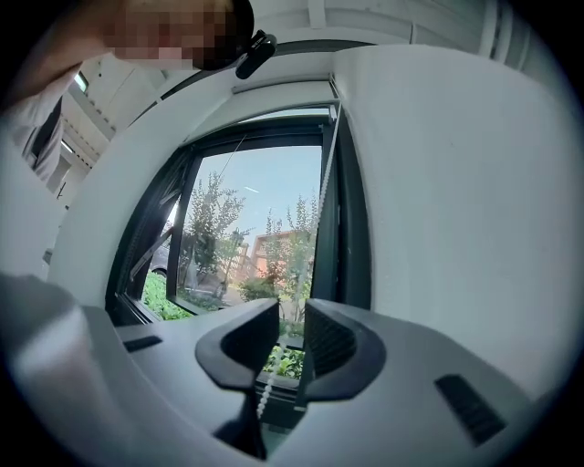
**Question:** If you stretched a string from the spot at pixel (222,192) straight to the spot at pixel (237,204), how long would it be?
A) 0.038 m
B) 0.077 m
C) 0.054 m
D) 0.110 m
**Answer:** D) 0.110 m

**Question:** Pick the farther one: the spot at pixel (281,253) or the spot at pixel (356,238).
A) the spot at pixel (356,238)
B) the spot at pixel (281,253)
**Answer:** B) the spot at pixel (281,253)

**Question:** depth of the spot at pixel (245,192)
A) 2.355 m
B) 0.531 m
C) 1.118 m
D) 4.959 m
**Answer:** B) 0.531 m

**Question:** Work out whether the spot at pixel (265,279) or the spot at pixel (222,192) is the more distant one.
A) the spot at pixel (265,279)
B) the spot at pixel (222,192)
**Answer:** B) the spot at pixel (222,192)

**Question:** depth from camera for the spot at pixel (237,204)
A) 0.525 m
B) 0.988 m
**Answer:** A) 0.525 m

**Question:** how far is it the spot at pixel (281,253) to the spot at pixel (265,279)
A) 0.057 m
B) 0.031 m
C) 0.105 m
**Answer:** C) 0.105 m

